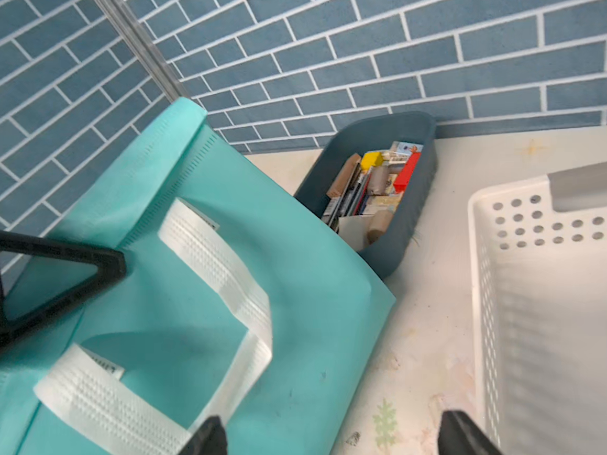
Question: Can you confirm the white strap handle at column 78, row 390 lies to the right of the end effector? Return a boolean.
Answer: false

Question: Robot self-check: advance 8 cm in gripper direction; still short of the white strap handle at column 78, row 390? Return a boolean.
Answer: false

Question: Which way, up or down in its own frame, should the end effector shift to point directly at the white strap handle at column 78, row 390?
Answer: down

